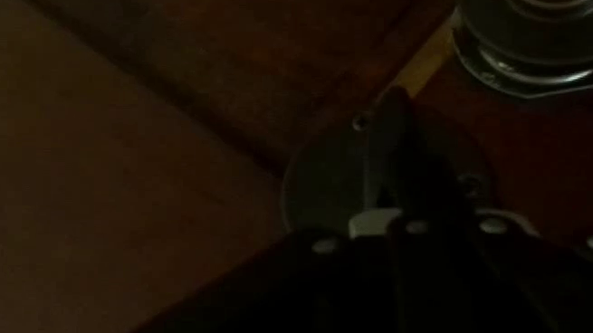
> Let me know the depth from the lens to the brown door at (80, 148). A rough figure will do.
242 mm.
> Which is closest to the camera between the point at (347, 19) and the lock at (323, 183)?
The lock at (323, 183).
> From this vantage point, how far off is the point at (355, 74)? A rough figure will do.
252 mm.
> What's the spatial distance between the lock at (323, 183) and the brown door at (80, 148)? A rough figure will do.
96 mm.
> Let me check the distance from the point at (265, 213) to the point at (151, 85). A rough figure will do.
92 mm.
